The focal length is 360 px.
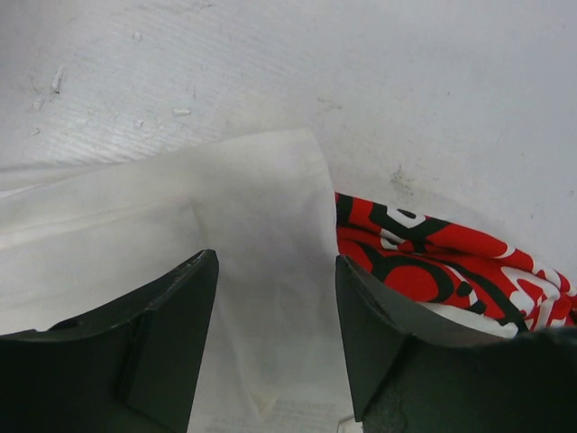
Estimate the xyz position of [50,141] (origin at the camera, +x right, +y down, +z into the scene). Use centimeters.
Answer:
(-11.4, -3.9, 17.0)

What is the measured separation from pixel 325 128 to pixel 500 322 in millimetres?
138

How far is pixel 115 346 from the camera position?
2.59 inches

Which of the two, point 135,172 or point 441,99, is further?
point 441,99

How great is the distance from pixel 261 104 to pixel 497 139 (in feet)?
0.531

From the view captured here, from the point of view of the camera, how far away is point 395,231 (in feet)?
0.565

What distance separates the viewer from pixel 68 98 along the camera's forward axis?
0.171 m

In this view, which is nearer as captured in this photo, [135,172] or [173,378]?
[173,378]

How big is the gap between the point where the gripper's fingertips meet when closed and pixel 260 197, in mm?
33

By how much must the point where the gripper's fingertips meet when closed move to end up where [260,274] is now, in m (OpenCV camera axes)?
(-0.008, 0.009, 0.021)

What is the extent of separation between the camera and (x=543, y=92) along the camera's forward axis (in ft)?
0.800

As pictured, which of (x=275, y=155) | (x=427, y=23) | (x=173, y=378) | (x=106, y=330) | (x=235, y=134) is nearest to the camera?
(x=106, y=330)

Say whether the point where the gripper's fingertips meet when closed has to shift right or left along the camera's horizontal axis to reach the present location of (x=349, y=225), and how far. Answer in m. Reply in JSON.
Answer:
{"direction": "right", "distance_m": 0.036}

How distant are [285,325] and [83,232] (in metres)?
0.111

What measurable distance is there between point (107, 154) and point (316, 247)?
11.4 centimetres

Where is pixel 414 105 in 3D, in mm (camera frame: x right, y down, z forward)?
(79, -71, 219)

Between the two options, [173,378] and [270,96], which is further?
[270,96]

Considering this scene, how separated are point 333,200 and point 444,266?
0.063 meters

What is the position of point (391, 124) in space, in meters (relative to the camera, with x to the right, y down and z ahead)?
(0.064, -0.058, 0.216)

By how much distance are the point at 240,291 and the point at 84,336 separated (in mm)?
114

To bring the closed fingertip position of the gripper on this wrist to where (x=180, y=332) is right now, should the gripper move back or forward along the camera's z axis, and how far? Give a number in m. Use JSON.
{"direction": "back", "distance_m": 0.046}

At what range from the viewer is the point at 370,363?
0.284ft

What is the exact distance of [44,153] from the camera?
0.558 ft

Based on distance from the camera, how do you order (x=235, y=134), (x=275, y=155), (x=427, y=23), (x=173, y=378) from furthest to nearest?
(x=427, y=23)
(x=235, y=134)
(x=275, y=155)
(x=173, y=378)

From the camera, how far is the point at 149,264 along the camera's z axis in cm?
18.3

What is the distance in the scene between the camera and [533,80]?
0.791 ft

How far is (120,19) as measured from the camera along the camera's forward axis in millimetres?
174
